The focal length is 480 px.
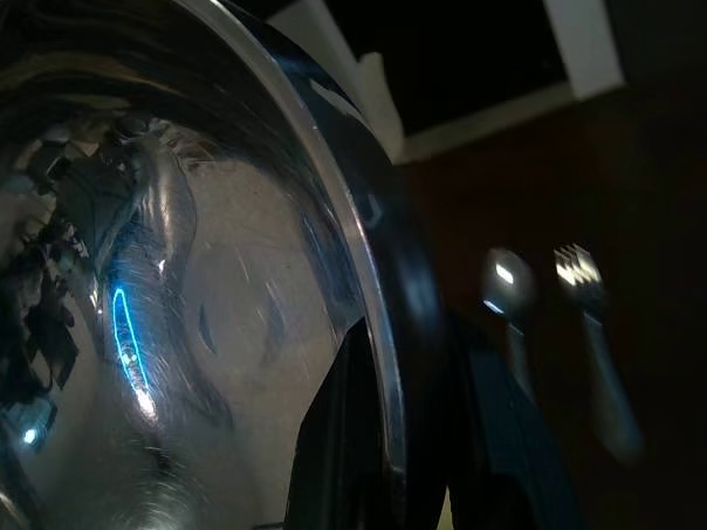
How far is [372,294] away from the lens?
0.07m

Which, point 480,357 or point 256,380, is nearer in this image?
point 480,357

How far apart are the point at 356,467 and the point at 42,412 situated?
0.486ft

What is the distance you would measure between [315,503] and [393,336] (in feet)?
0.08

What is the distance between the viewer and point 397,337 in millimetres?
69

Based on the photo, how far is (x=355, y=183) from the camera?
0.07 metres

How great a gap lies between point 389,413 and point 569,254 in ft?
1.00

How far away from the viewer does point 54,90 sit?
0.13m

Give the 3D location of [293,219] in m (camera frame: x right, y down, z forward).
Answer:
(-0.014, -0.011, 0.115)

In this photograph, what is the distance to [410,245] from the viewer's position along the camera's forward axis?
7.1 centimetres

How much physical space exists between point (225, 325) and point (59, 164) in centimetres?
7.4

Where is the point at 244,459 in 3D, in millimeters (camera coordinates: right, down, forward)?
(-30, 54, 131)

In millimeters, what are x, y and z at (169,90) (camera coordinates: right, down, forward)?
(-45, -42, 115)

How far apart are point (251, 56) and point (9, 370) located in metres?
0.15

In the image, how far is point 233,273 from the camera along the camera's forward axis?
0.418ft

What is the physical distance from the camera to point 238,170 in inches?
4.71

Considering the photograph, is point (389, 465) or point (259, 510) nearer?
point (389, 465)

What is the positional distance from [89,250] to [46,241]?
17 millimetres

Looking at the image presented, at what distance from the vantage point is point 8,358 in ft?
0.53

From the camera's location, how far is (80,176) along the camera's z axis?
144 millimetres
